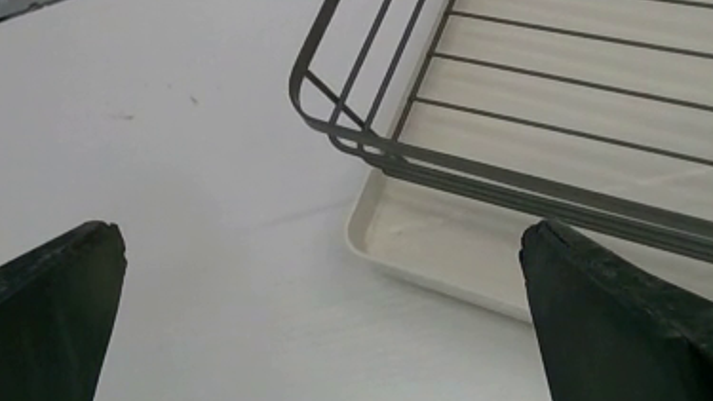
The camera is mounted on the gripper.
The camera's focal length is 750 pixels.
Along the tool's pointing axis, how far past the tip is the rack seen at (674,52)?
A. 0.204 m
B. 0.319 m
A
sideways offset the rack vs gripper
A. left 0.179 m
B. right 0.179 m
B
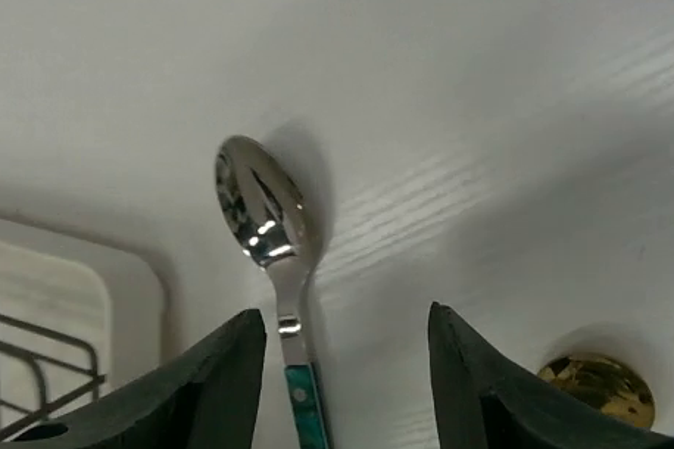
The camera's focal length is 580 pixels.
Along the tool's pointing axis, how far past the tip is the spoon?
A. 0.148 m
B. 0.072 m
B
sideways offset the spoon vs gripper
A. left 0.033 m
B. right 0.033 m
A
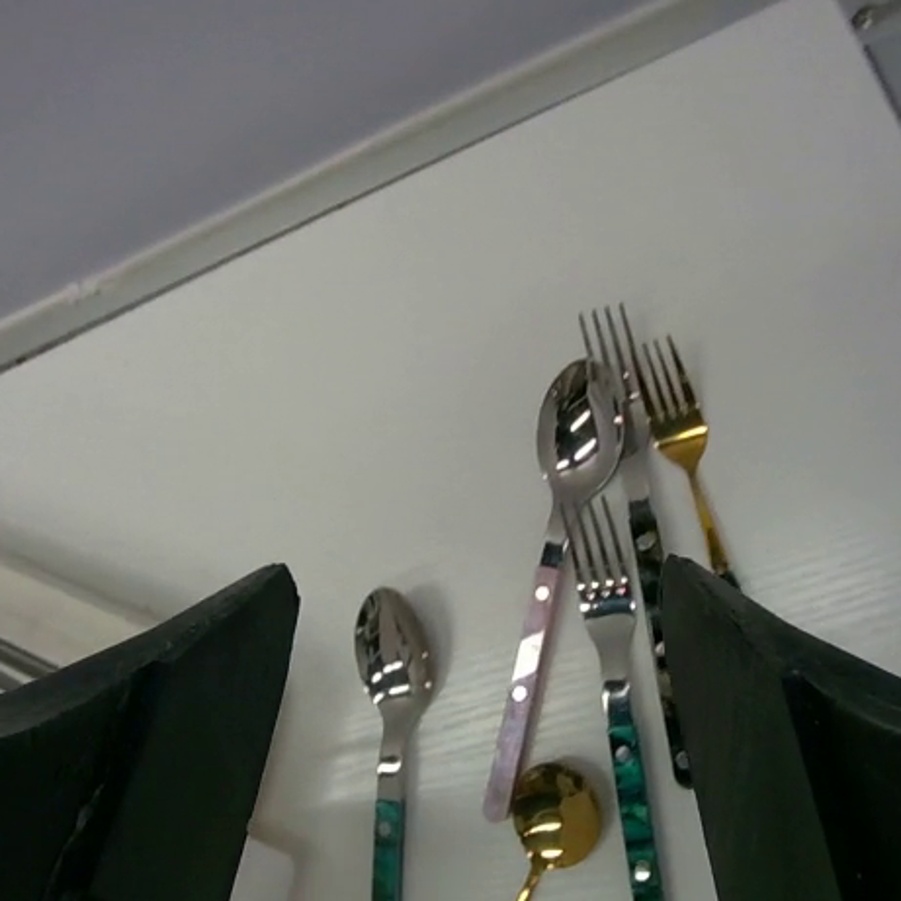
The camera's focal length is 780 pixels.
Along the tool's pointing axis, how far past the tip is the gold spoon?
0.019 m
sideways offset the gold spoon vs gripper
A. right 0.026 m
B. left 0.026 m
A
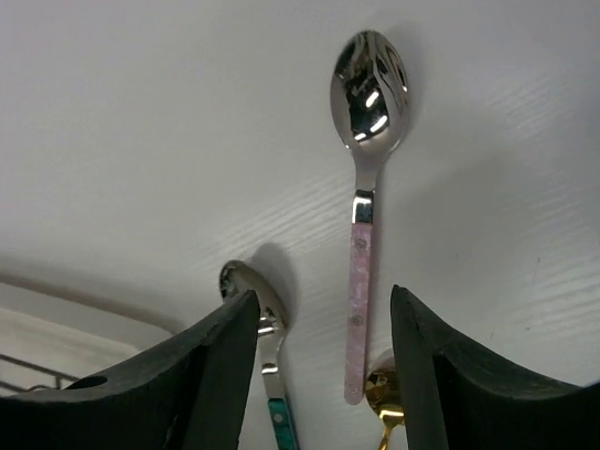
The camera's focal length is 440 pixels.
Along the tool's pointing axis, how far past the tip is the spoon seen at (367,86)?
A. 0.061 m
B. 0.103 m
B
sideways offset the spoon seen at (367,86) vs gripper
right 0.019 m
